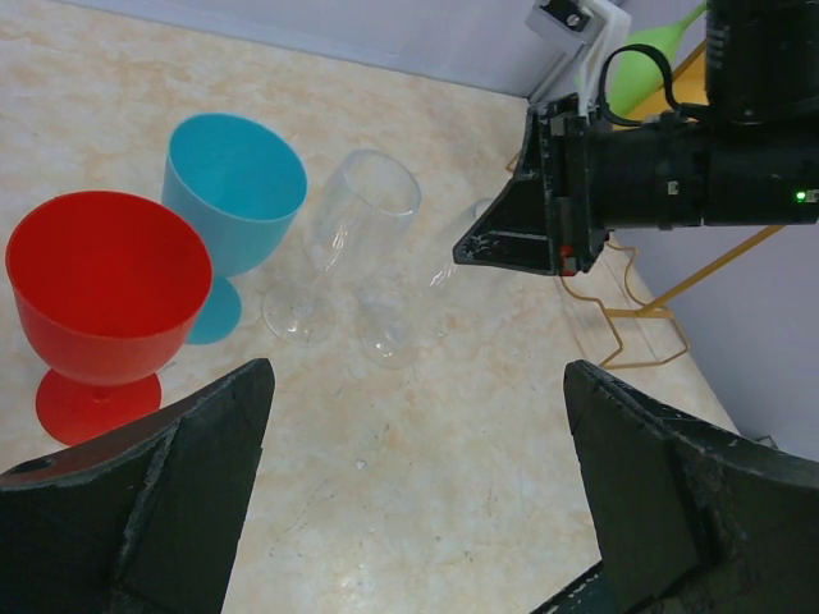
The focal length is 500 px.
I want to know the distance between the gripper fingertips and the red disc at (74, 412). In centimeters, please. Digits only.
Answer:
29.4
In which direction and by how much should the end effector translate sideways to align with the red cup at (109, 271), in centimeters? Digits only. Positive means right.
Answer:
-16.8
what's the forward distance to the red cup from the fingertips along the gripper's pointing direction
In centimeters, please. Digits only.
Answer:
10.5
